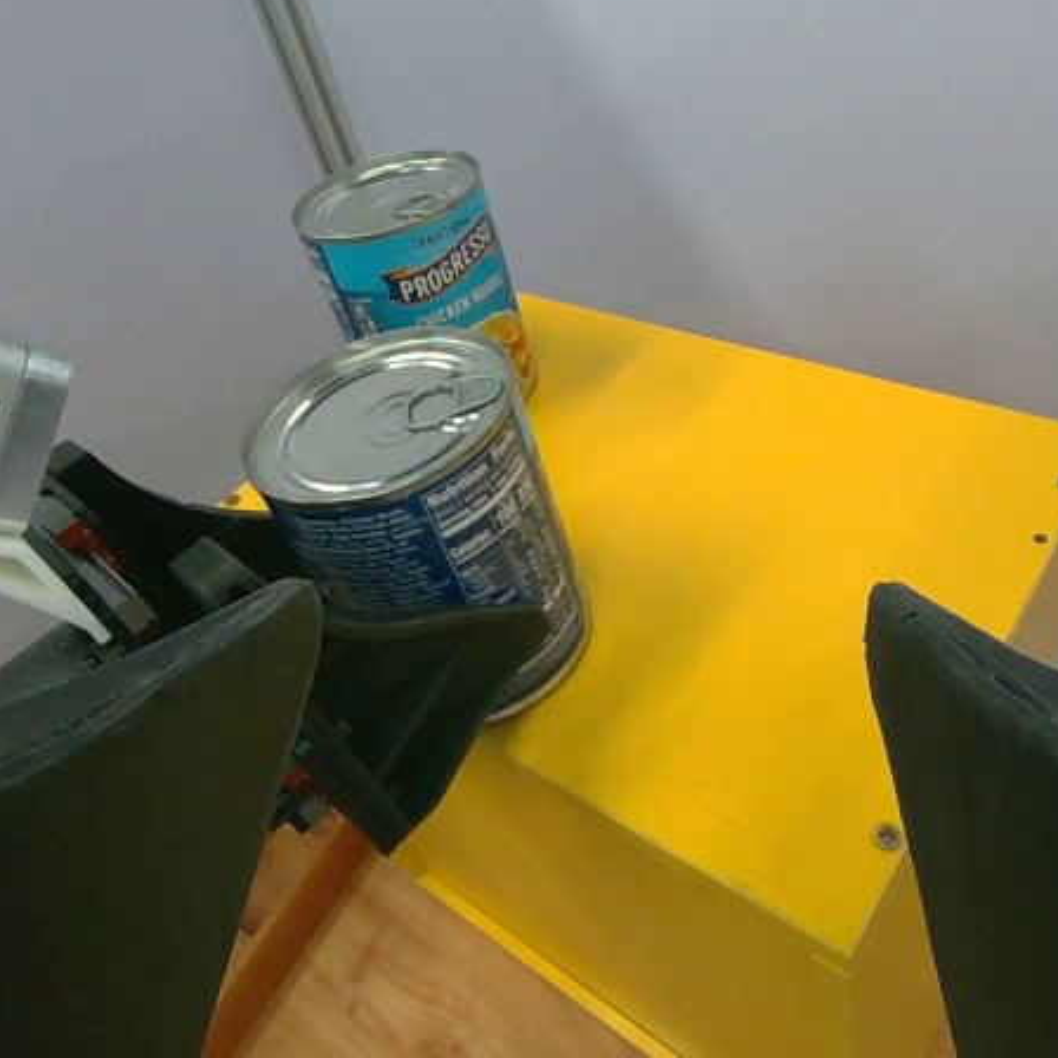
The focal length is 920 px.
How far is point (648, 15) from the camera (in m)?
0.568
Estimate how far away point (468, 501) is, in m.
0.265
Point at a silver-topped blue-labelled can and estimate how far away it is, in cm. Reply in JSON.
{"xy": [390, 456], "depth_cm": 26.1}
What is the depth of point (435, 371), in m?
0.288
